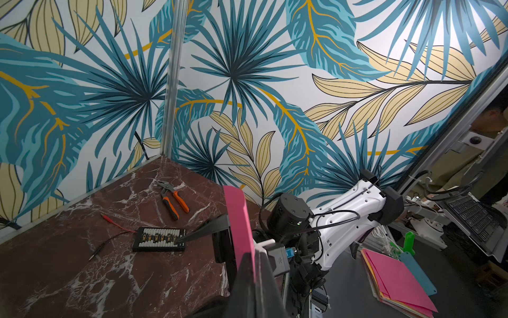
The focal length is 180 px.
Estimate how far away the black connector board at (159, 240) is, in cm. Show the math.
Physical span ≈ 6.7 cm
Endpoints: (159, 228), (159, 251)
Span in pixels = 251 - 228 = 23 px
Distance = focal length × physical span / span in pixels = 180 × 6.7 / 23 = 52.4 cm
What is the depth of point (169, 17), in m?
0.67
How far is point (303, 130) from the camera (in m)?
0.72
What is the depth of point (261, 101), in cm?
72.6
